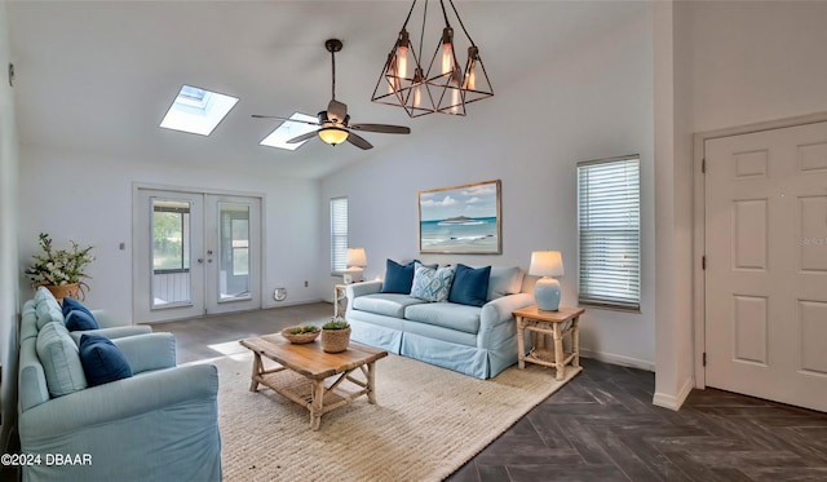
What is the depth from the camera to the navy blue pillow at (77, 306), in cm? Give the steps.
Edge pixels: (62, 312), (92, 312)
Actual size parallel to the image plane ≈ 21.7 cm
Size in the image = 92 - 62 = 30 px
Focal length ≈ 380 px
Distance = focal length × actual size / size in the image = 380 × 21.7 / 30 = 274.9 cm
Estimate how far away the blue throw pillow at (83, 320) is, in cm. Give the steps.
Edge pixels: (65, 324), (97, 323)
Actual size parallel to the image plane ≈ 20.5 cm
Size in the image = √((97 - 65)² + (324 - 323)²) = 32 px
Distance = focal length × actual size / size in the image = 380 × 20.5 / 32 = 243.4 cm
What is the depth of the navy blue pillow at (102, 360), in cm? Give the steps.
Edge pixels: (87, 333), (101, 385)
Actual size parallel to the image plane ≈ 23.9 cm
Size in the image = √((101 - 87)² + (385 - 333)²) = 54 px
Distance = focal length × actual size / size in the image = 380 × 23.9 / 54 = 168.2 cm
